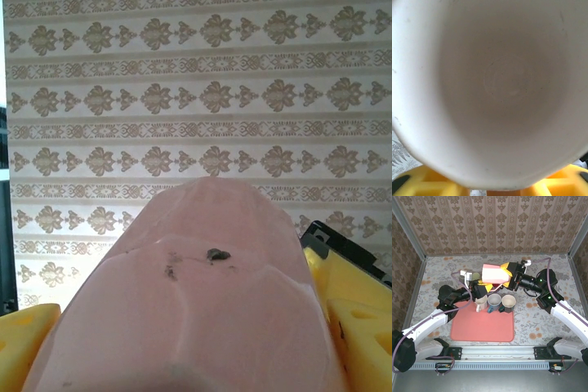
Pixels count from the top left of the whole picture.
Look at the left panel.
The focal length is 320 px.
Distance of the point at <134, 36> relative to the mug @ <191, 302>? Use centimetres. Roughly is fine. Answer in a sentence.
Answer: Going straight from the mug @ <191, 302> to the point at <134, 36> covers 76 cm.
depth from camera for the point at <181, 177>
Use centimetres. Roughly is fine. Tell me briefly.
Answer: The point at <181, 177> is at a depth of 73 cm.
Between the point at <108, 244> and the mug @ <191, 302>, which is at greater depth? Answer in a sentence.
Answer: Between the point at <108, 244> and the mug @ <191, 302>, the more distant from the lens is the point at <108, 244>.
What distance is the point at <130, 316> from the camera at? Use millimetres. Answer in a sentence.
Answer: From the viewpoint of this photo, the point at <130, 316> is 60 mm away.
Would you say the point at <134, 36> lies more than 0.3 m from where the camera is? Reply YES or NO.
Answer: YES.
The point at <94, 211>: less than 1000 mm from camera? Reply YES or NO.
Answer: YES.
